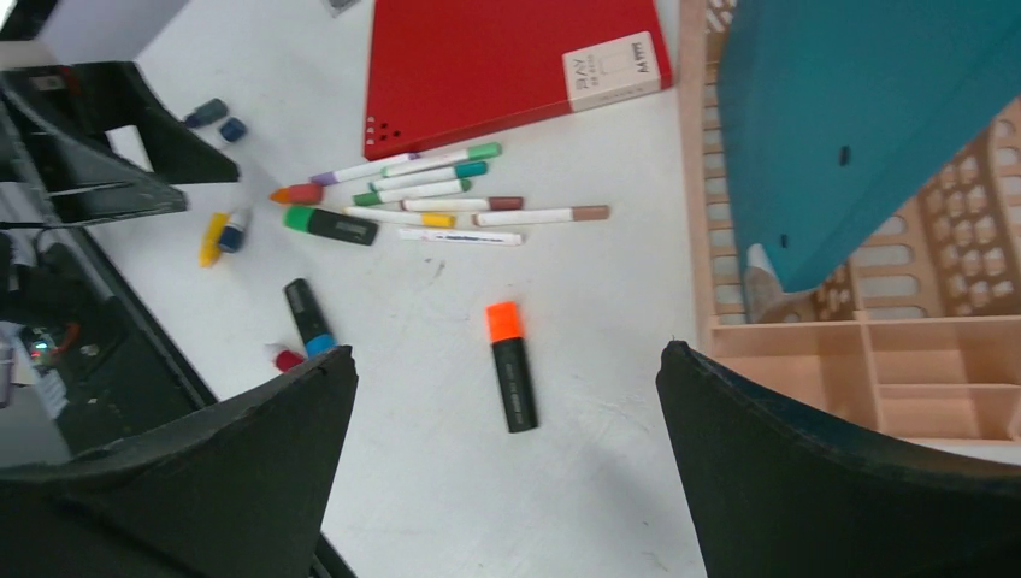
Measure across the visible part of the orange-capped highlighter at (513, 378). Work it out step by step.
Actual size ≈ 10.4 cm
Edges: (500, 304), (523, 430)
Size in the image = √((523 − 500)² + (430 − 304)²) = 128 px
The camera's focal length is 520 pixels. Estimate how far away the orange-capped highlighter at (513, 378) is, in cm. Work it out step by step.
Distance from the camera = focal length × actual size / size in the image = 520 × 10.4 / 128 = 42.2 cm
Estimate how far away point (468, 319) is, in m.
0.456
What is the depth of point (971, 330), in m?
0.291
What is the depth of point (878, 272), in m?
0.377
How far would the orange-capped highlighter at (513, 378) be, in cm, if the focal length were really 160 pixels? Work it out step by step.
Distance from the camera = focal length × actual size / size in the image = 160 × 10.4 / 128 = 13.0 cm
